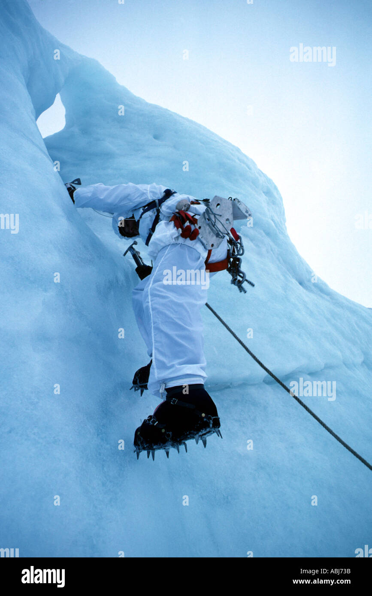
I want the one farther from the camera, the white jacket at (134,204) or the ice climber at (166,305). Probably the white jacket.
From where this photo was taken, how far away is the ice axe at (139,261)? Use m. Approximately 2.090 meters.
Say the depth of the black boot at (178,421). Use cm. Roughly 128.6 centimeters.
